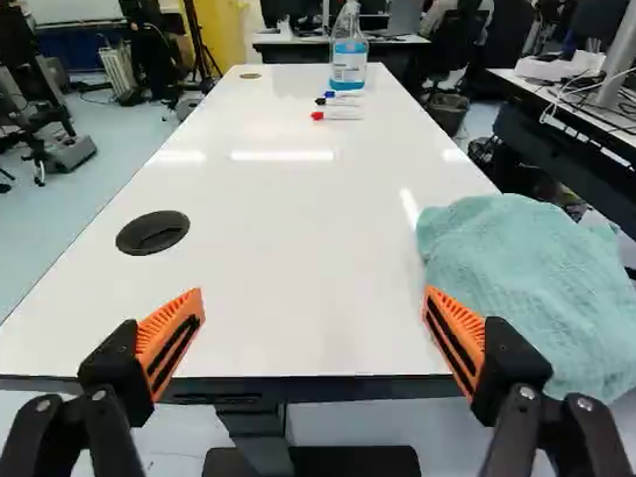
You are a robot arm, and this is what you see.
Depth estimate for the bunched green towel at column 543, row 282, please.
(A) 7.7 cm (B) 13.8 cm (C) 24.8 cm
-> C
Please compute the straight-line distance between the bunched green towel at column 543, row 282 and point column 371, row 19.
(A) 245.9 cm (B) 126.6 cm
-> A
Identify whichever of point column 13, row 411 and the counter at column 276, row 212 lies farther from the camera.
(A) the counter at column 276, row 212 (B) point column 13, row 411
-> B
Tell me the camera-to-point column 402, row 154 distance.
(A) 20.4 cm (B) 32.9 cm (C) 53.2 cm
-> C
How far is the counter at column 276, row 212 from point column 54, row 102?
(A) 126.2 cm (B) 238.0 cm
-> B
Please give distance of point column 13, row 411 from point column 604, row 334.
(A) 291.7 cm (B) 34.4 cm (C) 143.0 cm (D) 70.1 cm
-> C
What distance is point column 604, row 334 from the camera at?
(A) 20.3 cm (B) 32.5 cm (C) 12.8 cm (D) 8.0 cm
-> A
